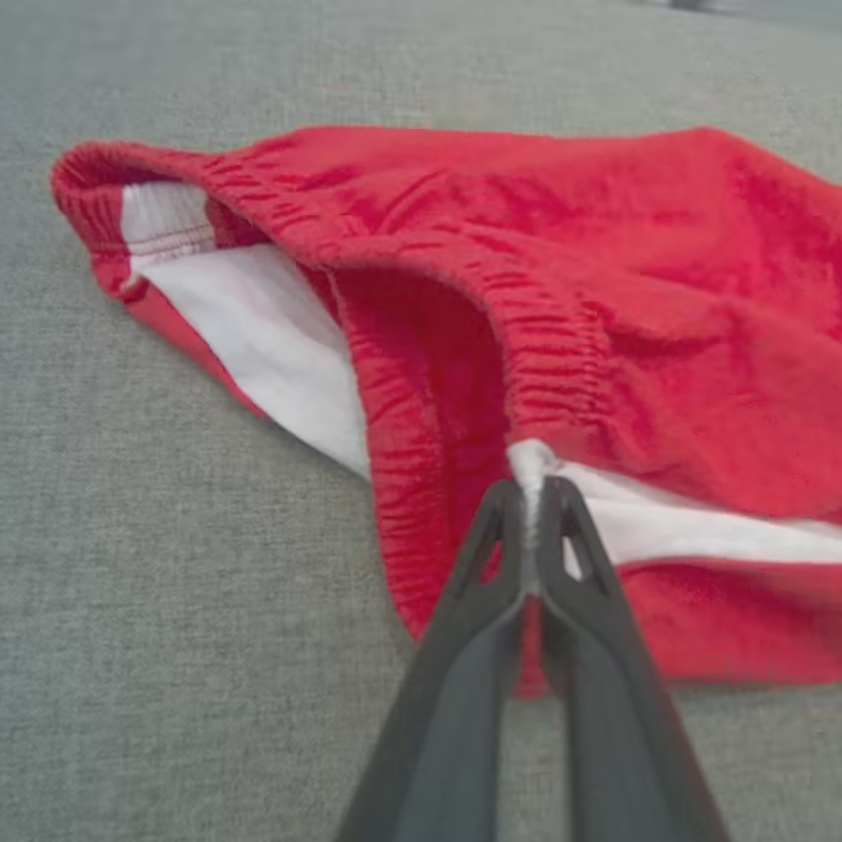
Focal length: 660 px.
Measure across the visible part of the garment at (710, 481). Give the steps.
True span ≈ 14.8 cm
Edge pixels: (710, 676), (712, 130)
Span in pixels = √((712 − 710)² + (676 − 130)²) = 546 px
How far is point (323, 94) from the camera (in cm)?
23.6
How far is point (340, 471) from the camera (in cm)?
16.8
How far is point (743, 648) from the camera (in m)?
0.155
